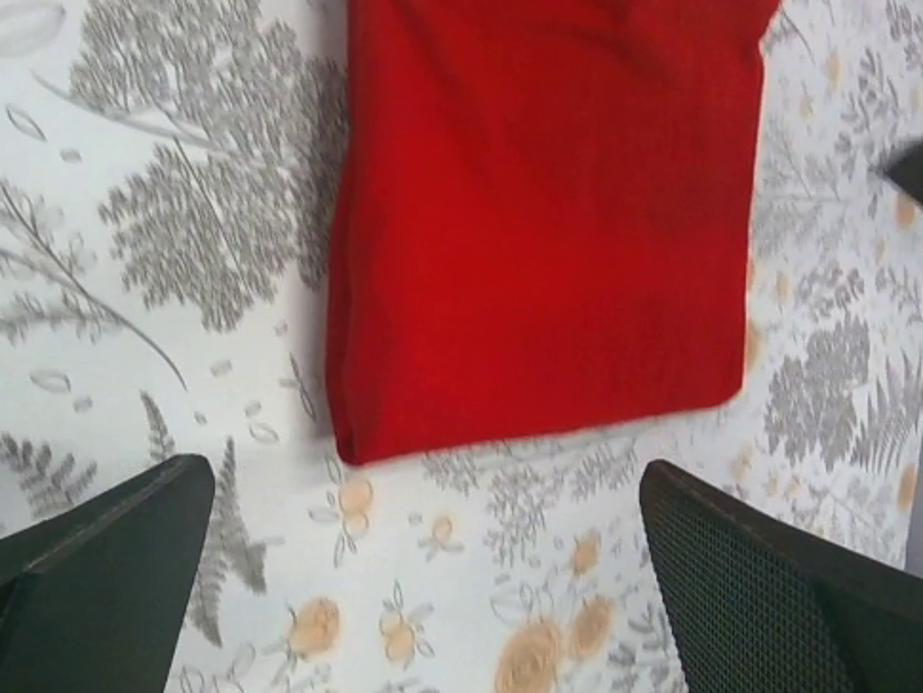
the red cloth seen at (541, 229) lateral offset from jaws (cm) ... 4 right
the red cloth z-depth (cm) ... 26
